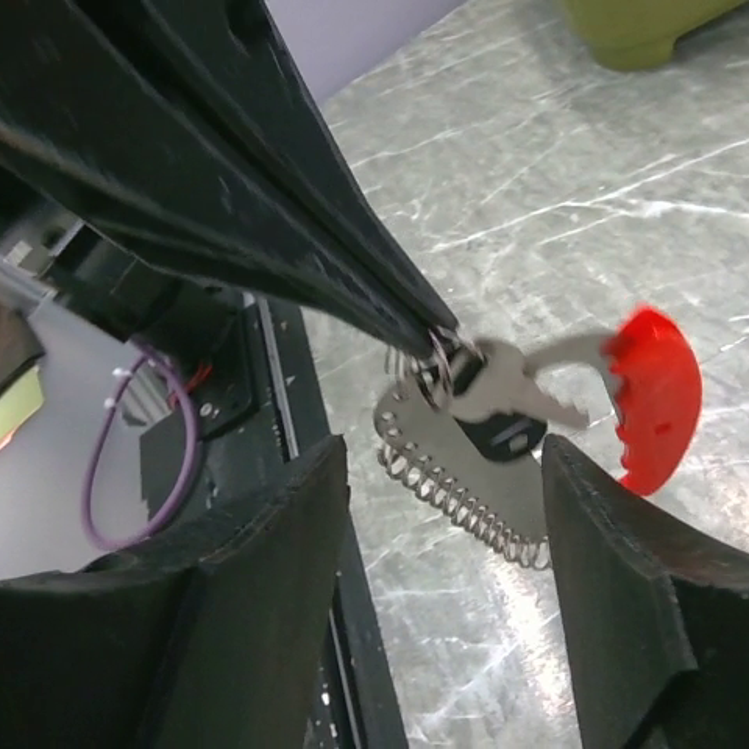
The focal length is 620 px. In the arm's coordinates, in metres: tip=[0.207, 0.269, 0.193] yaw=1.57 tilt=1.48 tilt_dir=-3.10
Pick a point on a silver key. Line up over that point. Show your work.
Silver key: pixel (503, 389)
Spot straight below the gripper: (619, 610)
Gap right in the picture ≈ 0.014 m, ignoring height (the point only appears left of the landing spot because of the viewpoint)
Gap up in the picture ≈ 0.018 m
Picture right, in the arm's axes = (cos(yaw), sin(yaw)) = (cos(1.57), sin(1.57)) = (0.001, 1.000)
Picture up, in the arm's axes = (-sin(yaw), cos(yaw)) = (-1.000, 0.001)
Move = gap right × picture right + gap up × picture up = 0.014 × (0.001, 1.000) + 0.018 × (-1.000, 0.001) = (-0.018, 0.014) m
Goal = tip + move = (0.207, 0.269) + (-0.018, 0.014) = (0.189, 0.283) m
Distance to move = √((-0.018)² + 0.014²) = 0.023 m
Lined up before moving (within 0.02 m)? 0.023 ≥ 0.02, so no
